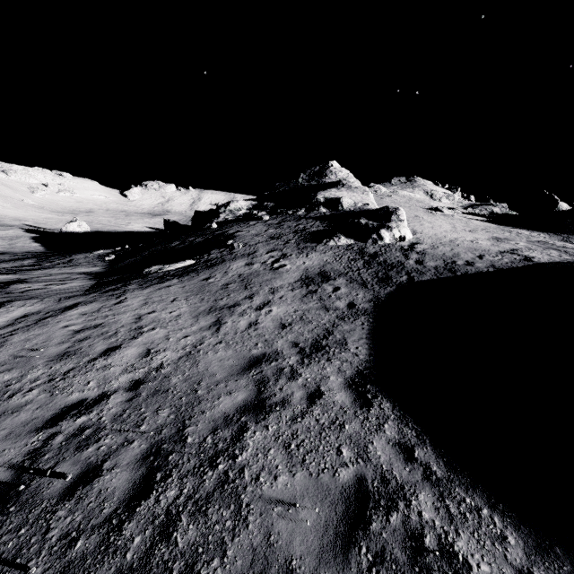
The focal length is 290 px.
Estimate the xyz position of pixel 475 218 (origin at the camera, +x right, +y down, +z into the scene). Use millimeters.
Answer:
(25593, -9301, 38906)

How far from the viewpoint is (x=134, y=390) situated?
652cm

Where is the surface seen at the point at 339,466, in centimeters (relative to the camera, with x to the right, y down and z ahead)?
(83, 283, 452)

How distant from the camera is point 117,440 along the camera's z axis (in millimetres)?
5172

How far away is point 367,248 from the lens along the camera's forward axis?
19.8 metres

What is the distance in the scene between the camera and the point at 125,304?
445 inches

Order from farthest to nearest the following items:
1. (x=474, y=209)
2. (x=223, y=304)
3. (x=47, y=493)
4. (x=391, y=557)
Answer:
1. (x=474, y=209)
2. (x=223, y=304)
3. (x=47, y=493)
4. (x=391, y=557)

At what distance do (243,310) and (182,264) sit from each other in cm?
875

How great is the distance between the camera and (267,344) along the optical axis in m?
8.33

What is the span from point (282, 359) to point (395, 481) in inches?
152

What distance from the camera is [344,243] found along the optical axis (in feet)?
69.1

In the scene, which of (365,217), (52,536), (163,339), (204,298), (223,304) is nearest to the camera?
(52,536)

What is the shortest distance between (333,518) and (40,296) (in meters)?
14.3

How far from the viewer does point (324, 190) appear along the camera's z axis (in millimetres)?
38562

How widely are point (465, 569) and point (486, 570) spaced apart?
0.23m

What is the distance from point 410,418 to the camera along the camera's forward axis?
552 centimetres

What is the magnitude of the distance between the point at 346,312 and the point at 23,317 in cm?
1164

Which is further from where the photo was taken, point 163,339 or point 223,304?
point 223,304

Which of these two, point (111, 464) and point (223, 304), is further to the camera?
point (223, 304)

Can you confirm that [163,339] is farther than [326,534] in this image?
Yes

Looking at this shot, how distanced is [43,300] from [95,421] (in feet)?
28.4

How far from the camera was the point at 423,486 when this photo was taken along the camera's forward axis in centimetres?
421

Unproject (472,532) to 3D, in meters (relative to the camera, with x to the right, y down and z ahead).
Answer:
(2.35, 3.11, 3.64)
